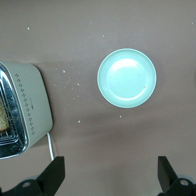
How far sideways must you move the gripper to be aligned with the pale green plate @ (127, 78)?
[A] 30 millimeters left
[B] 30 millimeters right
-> [B]
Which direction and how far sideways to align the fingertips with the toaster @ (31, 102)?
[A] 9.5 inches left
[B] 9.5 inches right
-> [A]
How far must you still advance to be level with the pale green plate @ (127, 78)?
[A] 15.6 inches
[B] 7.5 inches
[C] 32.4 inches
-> [A]
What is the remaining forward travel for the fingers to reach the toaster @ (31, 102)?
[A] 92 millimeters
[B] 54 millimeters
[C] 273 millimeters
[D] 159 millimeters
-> [C]
